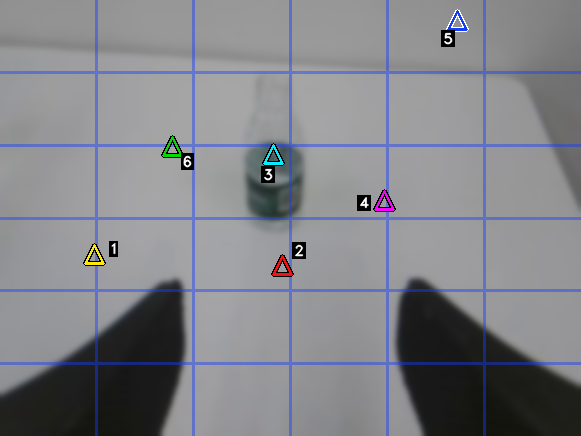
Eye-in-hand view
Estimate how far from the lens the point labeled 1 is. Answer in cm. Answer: 44.5 cm
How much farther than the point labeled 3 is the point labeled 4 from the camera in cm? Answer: 11.3 cm
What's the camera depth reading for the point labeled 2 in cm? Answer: 44.4 cm
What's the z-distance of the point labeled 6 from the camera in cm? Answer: 55.2 cm
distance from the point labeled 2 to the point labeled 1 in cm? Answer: 18.7 cm
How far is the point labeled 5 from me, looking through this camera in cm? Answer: 63.1 cm
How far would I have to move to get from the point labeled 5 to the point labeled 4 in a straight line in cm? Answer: 31.0 cm
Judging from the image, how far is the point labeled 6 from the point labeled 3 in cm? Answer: 20.9 cm
